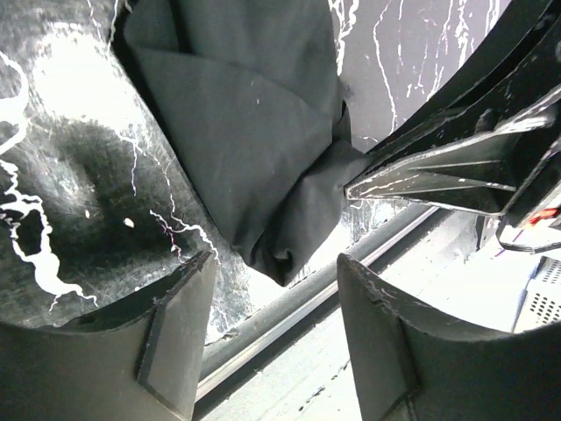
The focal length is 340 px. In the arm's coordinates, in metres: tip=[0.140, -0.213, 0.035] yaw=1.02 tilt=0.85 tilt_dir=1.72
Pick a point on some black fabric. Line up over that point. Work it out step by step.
Black fabric: pixel (238, 74)
Where the gripper would land: (250, 242)
Error right in the image ≈ 0.000 m
Error up in the image ≈ 0.075 m
Image right, in the arm's axes = (cos(yaw), sin(yaw)) = (cos(1.02), sin(1.02)) = (0.523, 0.852)
Image up, in the arm's axes = (-sin(yaw), cos(yaw)) = (-0.852, 0.523)
Move = error right · image right + error up · image up = 0.000 · (0.523, 0.852) + 0.075 · (-0.852, 0.523) = (-0.064, 0.039) m
Goal = tip + move = (0.140, -0.213) + (-0.064, 0.039) = (0.076, -0.174) m
Length of the move = √((-0.064)² + 0.039²) = 0.075 m
Lined up before moving (within 0.02 m)? 0.075 ≥ 0.02, so no
